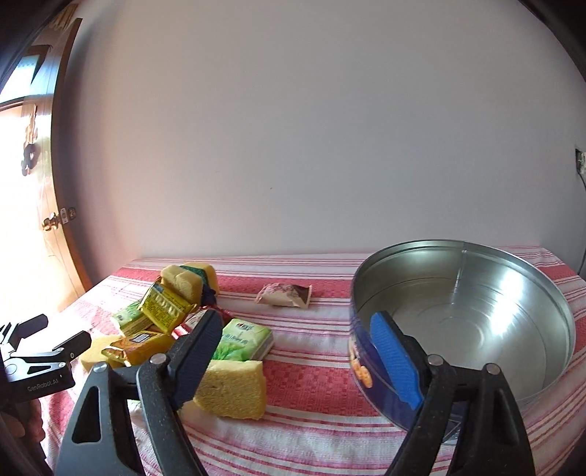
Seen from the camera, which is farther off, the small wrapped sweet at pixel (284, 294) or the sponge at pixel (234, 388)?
The small wrapped sweet
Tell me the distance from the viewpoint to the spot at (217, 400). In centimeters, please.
14.0 cm
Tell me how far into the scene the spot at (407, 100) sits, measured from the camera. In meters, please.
0.291 m
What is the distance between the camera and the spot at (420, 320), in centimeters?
22.8 cm
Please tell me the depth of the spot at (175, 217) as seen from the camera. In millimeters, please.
491 mm
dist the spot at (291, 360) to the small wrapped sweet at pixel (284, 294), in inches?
3.8 in
